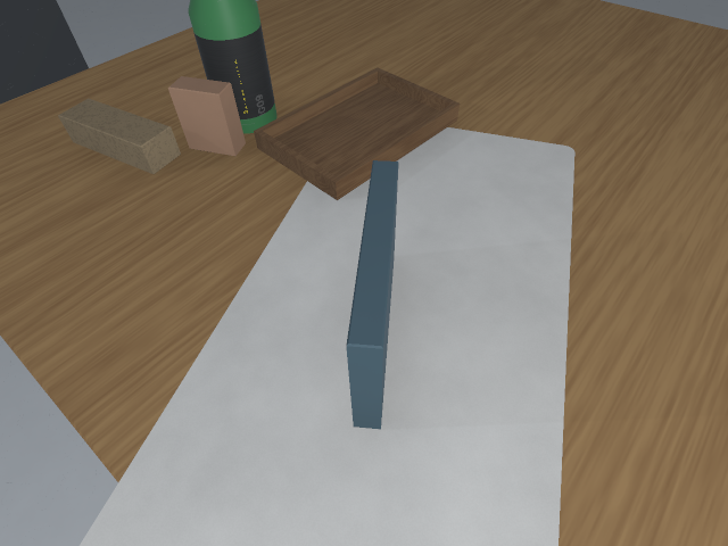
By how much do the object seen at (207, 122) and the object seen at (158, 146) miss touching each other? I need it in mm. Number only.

10

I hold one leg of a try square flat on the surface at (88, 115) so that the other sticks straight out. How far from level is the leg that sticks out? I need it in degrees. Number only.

90

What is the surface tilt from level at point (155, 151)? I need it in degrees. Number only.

90

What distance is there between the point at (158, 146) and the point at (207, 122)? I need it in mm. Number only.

46

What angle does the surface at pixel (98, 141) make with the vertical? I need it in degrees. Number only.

0

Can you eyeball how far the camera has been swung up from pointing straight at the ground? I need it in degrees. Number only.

40

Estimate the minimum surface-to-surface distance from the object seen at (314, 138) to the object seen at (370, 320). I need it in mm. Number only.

69

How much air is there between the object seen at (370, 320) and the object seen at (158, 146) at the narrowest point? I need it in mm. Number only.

213

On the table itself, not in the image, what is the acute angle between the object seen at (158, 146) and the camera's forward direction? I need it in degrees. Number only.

60

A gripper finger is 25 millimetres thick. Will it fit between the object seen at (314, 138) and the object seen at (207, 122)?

No.

